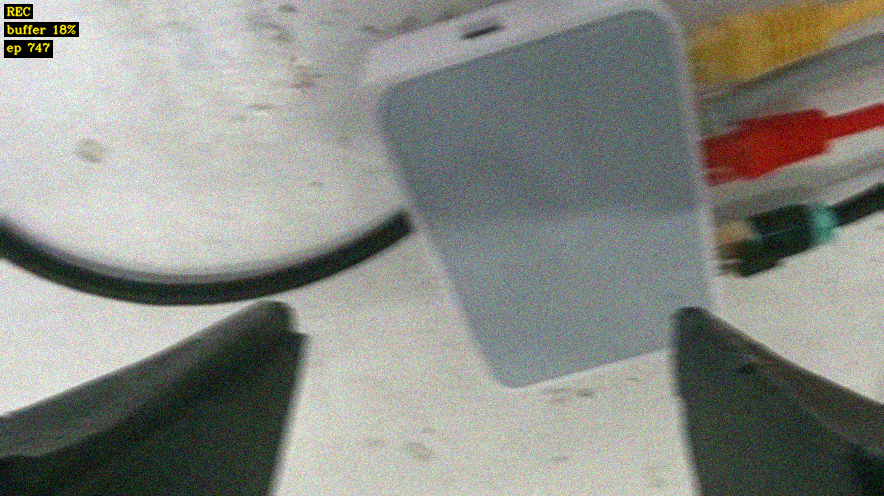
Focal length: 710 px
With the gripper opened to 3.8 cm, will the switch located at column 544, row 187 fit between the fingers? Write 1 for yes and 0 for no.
0
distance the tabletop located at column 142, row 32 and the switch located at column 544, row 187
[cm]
10.4 cm
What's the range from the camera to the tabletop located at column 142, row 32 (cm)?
17.0 cm
